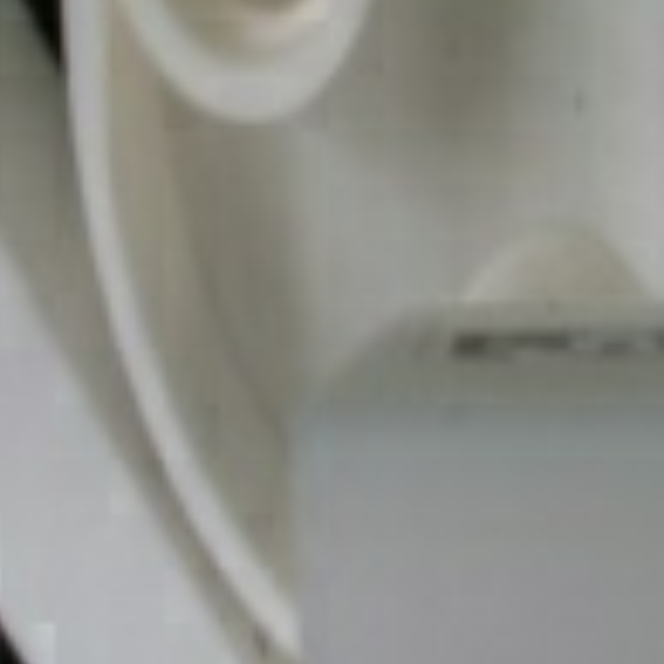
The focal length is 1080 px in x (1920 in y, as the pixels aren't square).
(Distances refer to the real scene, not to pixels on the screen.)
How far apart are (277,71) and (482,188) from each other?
0.033 m

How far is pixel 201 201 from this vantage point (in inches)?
5.49

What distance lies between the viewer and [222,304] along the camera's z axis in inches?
5.54

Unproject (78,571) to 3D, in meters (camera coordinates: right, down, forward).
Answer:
(-0.030, 0.016, 0.138)

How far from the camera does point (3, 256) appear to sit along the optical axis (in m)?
0.134

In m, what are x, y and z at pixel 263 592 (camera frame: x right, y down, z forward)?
(-0.008, 0.017, 0.129)

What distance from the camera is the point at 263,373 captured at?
0.143 m

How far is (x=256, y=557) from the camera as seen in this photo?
130 millimetres

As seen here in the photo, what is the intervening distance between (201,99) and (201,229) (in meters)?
0.021

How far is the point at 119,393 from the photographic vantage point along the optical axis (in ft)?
0.472

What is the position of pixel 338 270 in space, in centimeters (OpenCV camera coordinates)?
(0.1, -0.5, 14.3)

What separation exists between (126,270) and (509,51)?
0.161 ft

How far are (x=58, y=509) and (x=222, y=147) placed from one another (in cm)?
3.2

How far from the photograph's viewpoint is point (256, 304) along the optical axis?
143mm

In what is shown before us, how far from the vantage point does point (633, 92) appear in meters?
0.135

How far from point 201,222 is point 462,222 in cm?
3.3

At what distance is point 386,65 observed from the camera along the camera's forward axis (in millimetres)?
139
